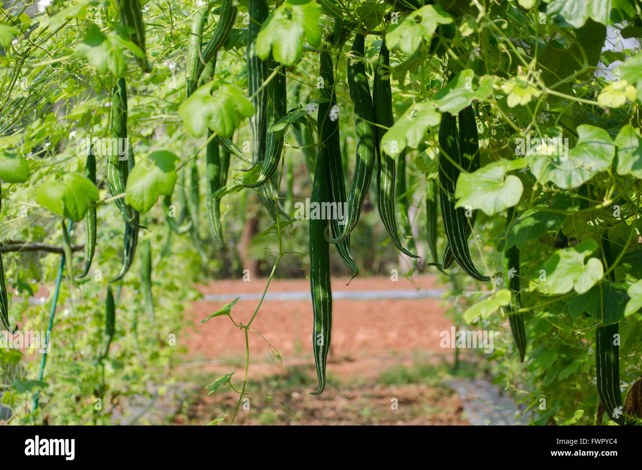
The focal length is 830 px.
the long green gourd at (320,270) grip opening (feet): 0.1
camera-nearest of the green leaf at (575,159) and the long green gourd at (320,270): green leaf
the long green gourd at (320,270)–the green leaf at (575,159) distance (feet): 1.5
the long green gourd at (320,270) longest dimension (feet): 1.5
